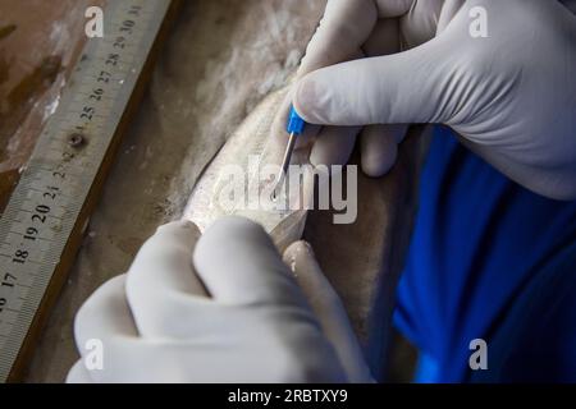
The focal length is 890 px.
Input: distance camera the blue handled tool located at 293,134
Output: 15.2 inches
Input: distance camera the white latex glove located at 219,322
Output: 12.5 inches
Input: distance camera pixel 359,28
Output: 15.9 inches
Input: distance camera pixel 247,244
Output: 13.0 inches
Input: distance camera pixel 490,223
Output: 18.3 inches
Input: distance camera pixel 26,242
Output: 15.0 inches
